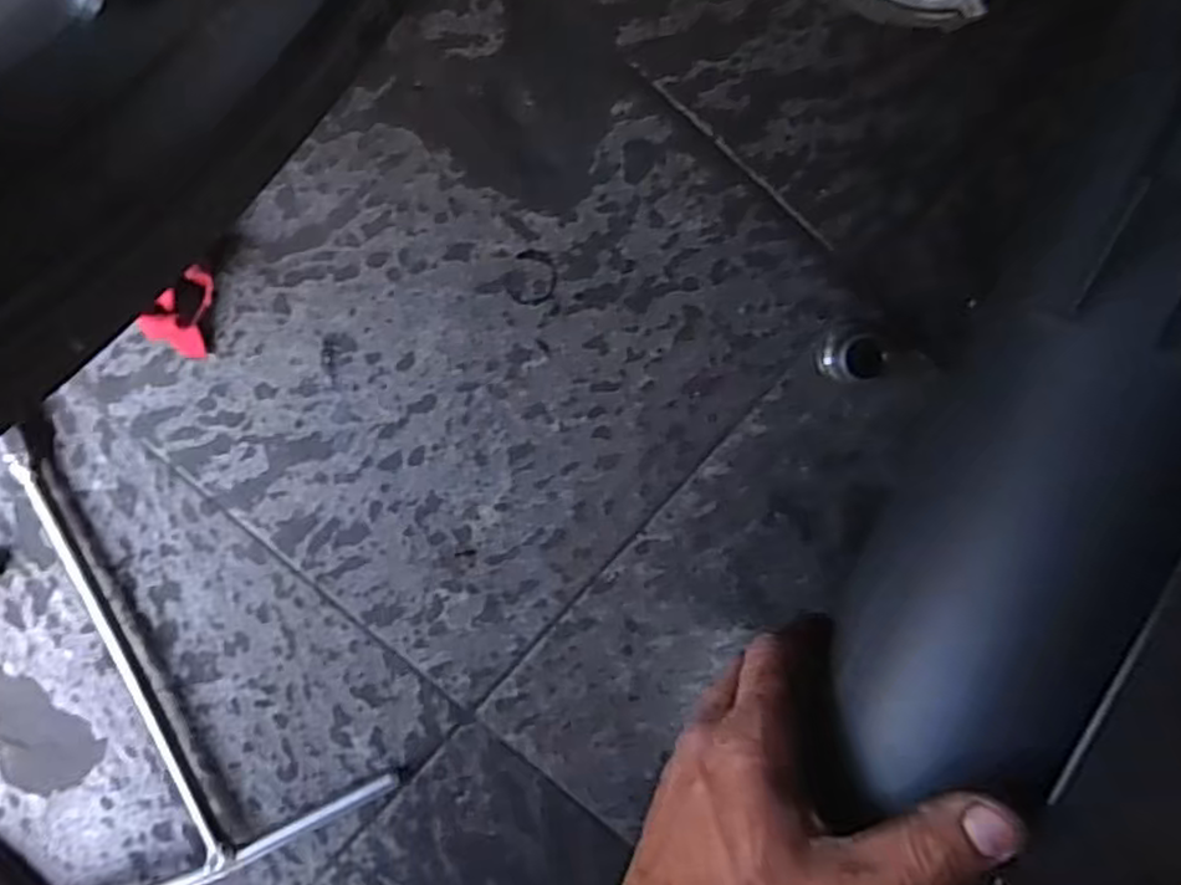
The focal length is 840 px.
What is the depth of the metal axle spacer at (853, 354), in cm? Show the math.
Opposite edges: (815, 354), (890, 354)
Physical span ≈ 3.7 cm
Span in the image = 890 - 815 = 75 px
Distance = focal length * physical span / span in the image = 840 * 3.7 / 75 = 41.4 cm
